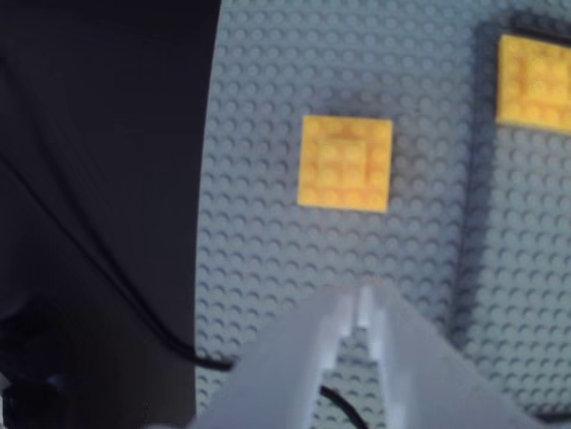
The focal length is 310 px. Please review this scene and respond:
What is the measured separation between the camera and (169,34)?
0.729 feet

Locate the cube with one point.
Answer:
[346,163]
